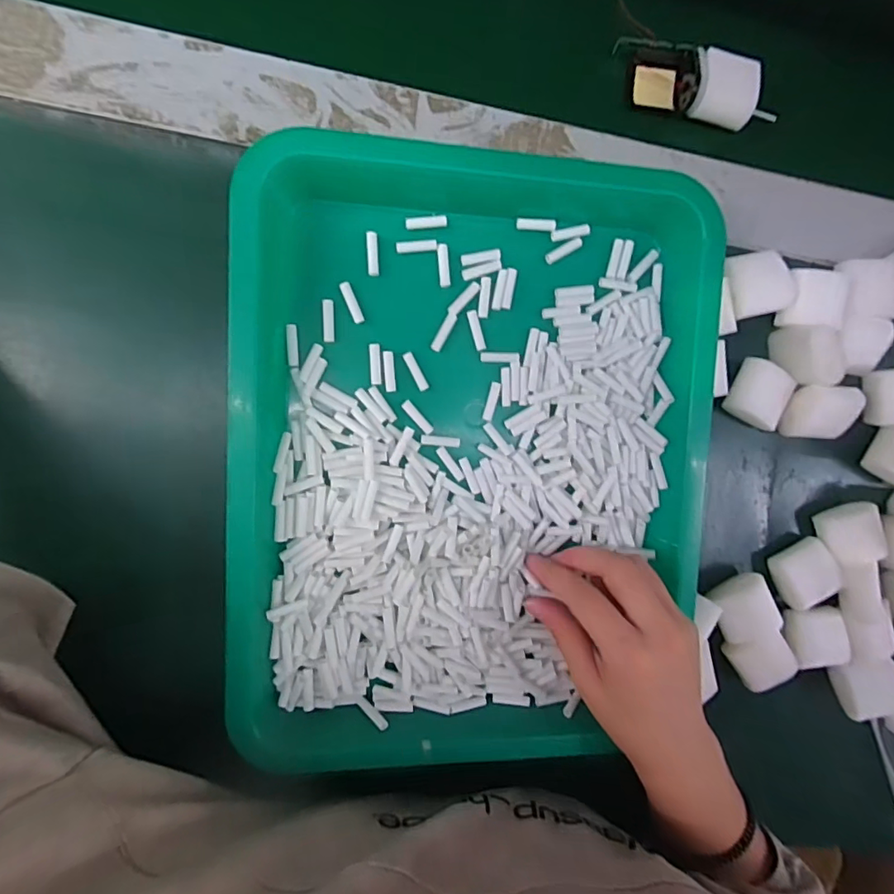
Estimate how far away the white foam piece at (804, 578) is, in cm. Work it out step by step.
Endpoints: (776, 591), (834, 558)
Physical size ≈ 4.3 cm
Size in the image = √((834 - 776)² + (591 - 558)²) = 67 px
Focal length ≈ 520 px
Distance = focal length · physical size / size in the image = 520 · 4.3 / 67 = 33.4 cm
